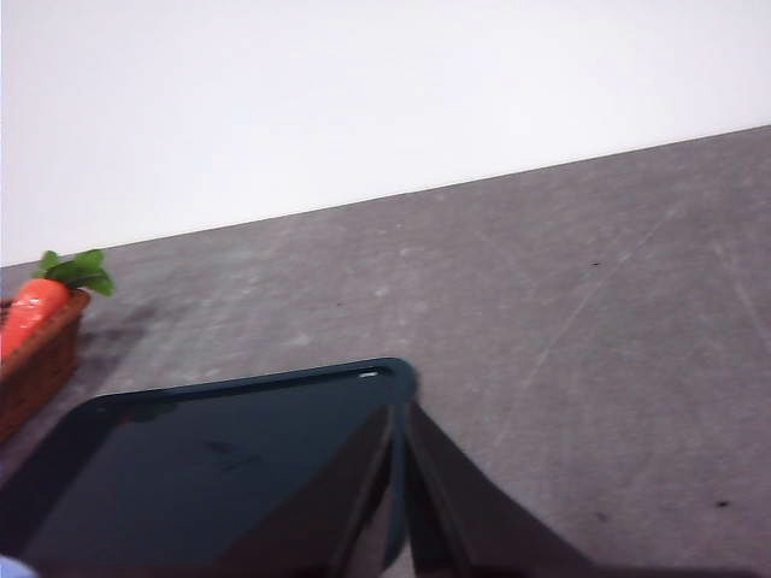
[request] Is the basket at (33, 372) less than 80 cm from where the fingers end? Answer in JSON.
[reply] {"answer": true}
